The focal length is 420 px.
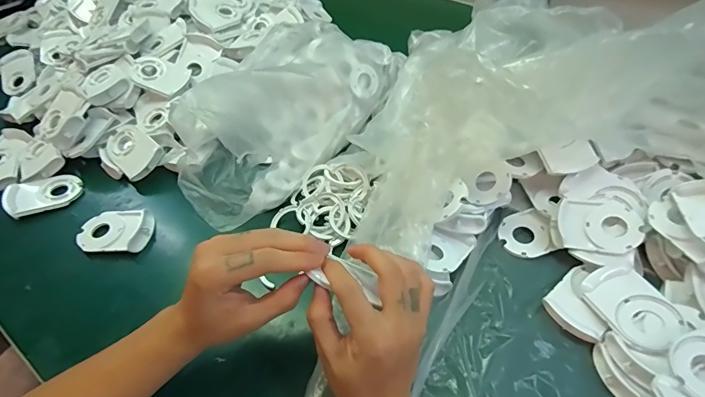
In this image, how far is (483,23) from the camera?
0.531 m

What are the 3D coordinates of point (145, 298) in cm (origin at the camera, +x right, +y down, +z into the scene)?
(-21.7, 10.5, 44.1)

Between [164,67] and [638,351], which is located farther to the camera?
[164,67]

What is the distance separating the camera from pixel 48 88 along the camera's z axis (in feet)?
2.028

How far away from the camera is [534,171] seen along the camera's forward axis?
49.3cm

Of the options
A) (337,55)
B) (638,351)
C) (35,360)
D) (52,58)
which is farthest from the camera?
(52,58)

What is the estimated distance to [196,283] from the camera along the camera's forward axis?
29.5 cm

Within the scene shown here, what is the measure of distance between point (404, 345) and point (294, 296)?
0.089 meters

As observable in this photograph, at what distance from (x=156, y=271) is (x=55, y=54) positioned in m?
0.551

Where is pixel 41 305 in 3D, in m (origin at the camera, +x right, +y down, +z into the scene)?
(-0.332, 0.114, 0.447)

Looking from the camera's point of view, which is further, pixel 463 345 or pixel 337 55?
pixel 337 55

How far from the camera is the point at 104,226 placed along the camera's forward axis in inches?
19.87

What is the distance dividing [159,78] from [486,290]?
0.530 m

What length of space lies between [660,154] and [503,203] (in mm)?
171

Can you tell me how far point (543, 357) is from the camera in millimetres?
385

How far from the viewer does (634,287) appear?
1.306 ft

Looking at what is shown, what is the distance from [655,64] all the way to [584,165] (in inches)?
4.65

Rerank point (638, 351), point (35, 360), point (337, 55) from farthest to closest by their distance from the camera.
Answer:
point (337, 55) > point (35, 360) > point (638, 351)

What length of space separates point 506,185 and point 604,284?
0.439 ft

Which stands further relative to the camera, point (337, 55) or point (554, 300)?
point (337, 55)

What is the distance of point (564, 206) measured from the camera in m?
0.454

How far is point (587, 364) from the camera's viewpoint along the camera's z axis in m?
0.382

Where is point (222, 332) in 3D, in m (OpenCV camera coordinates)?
(-0.098, 0.101, 0.316)
